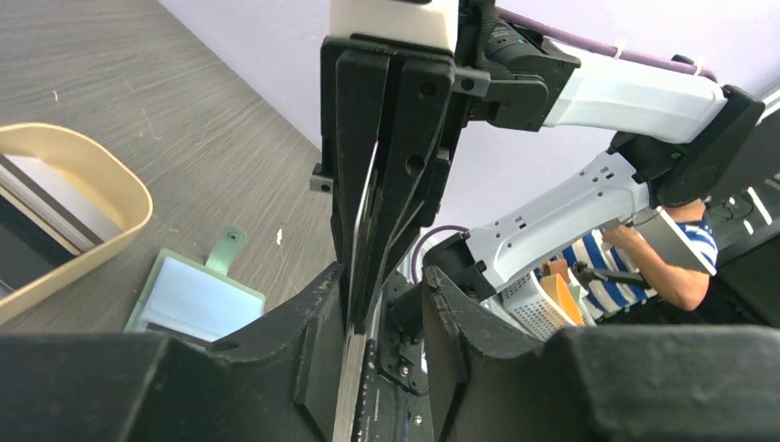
The TCP must translate sideways to align with the oval tan tray seen at (85, 163), by 237 mm to the left.
The oval tan tray seen at (85, 163) has a depth from the camera of 309 mm.
